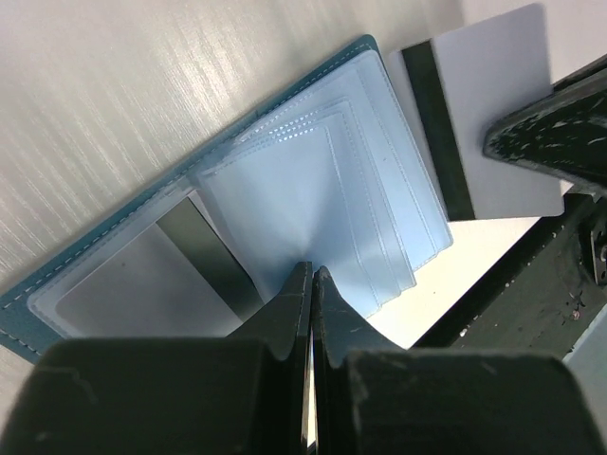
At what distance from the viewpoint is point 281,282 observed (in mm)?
146

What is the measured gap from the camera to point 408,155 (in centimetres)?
15.3

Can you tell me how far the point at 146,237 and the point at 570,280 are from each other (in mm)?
299

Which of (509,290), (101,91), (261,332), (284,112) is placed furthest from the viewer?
(509,290)

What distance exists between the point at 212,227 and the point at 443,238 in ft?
0.35

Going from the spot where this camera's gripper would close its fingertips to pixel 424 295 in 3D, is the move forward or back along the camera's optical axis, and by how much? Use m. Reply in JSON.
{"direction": "forward", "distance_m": 0.052}

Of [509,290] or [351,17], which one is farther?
[509,290]

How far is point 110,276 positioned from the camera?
4.49 inches

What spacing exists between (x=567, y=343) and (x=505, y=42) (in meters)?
0.27

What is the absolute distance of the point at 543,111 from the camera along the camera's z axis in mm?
127

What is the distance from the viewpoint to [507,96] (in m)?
0.14

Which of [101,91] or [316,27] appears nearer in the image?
[101,91]

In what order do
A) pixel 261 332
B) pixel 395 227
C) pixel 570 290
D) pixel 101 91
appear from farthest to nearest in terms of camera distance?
pixel 570 290 > pixel 395 227 > pixel 101 91 > pixel 261 332

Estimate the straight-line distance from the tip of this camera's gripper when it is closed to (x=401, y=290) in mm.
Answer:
51

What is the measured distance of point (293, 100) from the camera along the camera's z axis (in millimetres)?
131

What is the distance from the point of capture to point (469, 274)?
0.713 ft

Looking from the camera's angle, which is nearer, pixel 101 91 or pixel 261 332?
pixel 261 332

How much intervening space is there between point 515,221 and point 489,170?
94 mm

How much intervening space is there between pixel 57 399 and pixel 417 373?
1.21 inches

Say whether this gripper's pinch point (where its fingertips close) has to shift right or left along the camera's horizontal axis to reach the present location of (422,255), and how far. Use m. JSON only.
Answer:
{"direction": "right", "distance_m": 0.052}

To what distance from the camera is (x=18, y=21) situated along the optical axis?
93 mm

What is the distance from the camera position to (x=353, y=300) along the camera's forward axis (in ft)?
0.54

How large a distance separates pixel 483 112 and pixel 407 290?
94 millimetres

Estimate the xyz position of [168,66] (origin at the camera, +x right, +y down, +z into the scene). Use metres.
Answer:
(-0.043, -0.049, 0.113)

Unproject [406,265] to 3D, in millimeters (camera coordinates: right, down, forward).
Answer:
(45, 17, 171)

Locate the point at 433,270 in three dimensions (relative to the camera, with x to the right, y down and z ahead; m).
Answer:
(0.068, 0.023, 0.201)

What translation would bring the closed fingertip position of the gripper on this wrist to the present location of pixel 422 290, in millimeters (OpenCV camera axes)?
(61, 14, 50)
